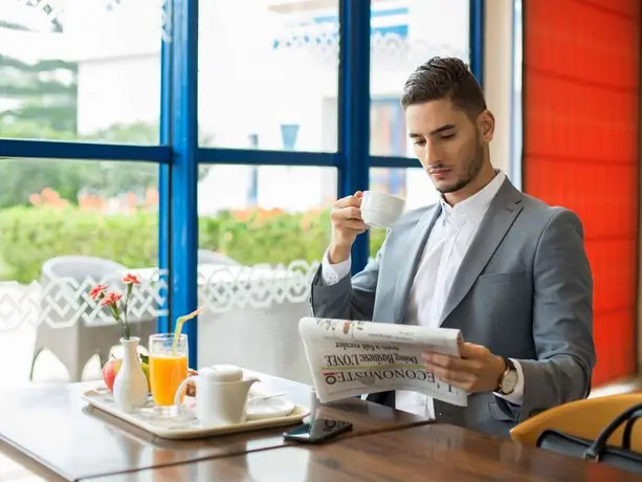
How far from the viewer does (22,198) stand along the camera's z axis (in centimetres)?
273

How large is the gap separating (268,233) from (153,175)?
509 mm

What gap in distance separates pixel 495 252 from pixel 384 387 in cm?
47

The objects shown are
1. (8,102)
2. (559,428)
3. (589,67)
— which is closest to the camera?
(559,428)

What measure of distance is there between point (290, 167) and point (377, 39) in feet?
2.33

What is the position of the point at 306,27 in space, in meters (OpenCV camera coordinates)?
(-0.05, -0.78, 3.47)

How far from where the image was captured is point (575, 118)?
4633 millimetres

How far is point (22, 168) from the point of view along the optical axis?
2.73 metres

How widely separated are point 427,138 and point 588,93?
9.28 ft

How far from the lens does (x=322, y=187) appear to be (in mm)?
3572

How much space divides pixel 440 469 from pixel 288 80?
2.23 meters

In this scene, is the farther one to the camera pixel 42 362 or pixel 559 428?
pixel 42 362

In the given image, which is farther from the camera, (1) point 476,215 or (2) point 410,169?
(2) point 410,169

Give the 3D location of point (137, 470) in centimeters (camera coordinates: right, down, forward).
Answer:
(-27, 34, 143)

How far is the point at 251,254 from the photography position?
3314 millimetres

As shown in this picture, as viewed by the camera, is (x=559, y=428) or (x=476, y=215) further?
(x=476, y=215)

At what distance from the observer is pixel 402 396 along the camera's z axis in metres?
2.20

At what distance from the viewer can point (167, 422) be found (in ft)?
5.56

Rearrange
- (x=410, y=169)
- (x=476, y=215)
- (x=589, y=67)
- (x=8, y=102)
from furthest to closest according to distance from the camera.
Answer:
(x=589, y=67) > (x=410, y=169) > (x=8, y=102) > (x=476, y=215)

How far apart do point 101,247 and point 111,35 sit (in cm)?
65

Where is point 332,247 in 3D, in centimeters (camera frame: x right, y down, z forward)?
(3, 2, 222)

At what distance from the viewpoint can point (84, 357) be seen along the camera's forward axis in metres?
2.91

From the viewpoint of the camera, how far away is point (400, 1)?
390 centimetres
